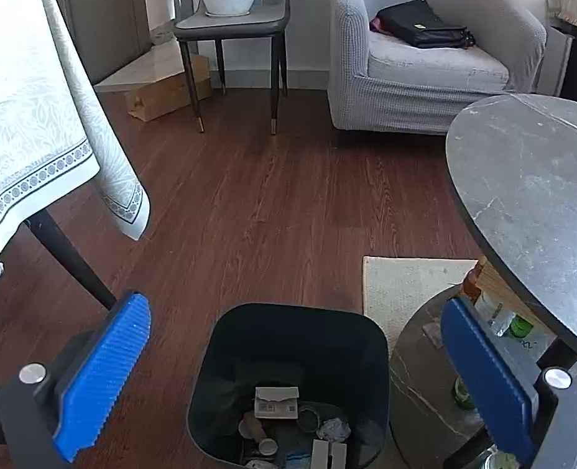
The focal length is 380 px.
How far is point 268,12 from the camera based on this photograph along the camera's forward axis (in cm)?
126.6

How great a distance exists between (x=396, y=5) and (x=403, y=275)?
3.583 ft

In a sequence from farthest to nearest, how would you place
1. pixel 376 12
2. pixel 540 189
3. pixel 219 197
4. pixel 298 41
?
pixel 298 41 > pixel 376 12 > pixel 219 197 > pixel 540 189

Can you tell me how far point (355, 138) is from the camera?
138.3 centimetres

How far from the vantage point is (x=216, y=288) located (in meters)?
0.89

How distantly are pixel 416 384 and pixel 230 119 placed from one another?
4.246 ft

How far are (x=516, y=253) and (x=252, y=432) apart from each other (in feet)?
1.75

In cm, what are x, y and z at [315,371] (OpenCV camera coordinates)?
(4.4, 22.8, 60.5)

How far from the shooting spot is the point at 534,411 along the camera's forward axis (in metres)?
0.06

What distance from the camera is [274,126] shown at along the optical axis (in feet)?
4.61

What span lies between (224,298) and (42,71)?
2.060ft

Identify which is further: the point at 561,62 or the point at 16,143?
the point at 561,62

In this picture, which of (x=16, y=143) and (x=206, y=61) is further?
(x=206, y=61)

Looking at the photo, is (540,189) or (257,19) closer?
(540,189)

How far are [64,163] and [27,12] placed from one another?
19.6 cm

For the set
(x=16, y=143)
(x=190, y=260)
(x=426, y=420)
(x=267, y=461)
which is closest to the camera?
(x=16, y=143)

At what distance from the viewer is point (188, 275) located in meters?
0.92

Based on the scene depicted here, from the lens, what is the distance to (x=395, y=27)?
3.941ft

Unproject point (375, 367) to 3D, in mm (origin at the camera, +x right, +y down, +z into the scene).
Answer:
(115, 180, 484)

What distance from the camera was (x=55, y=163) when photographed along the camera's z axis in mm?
402

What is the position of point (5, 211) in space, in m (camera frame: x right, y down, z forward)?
(-0.332, -0.016, 0.358)

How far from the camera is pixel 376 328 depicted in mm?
471

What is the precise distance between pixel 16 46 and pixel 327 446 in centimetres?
71.1
